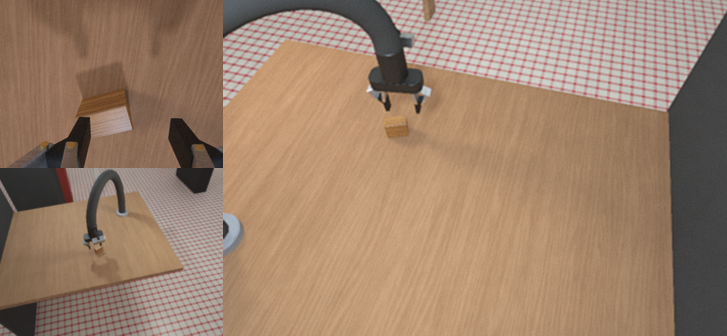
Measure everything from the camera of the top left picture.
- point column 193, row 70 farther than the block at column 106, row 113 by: 28 millimeters
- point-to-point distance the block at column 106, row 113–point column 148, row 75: 66 millimeters
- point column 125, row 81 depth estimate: 189 millimeters
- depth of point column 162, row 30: 170 millimeters
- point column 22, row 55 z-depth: 180 millimeters
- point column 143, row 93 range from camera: 194 millimeters
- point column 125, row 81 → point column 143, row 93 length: 25 millimeters
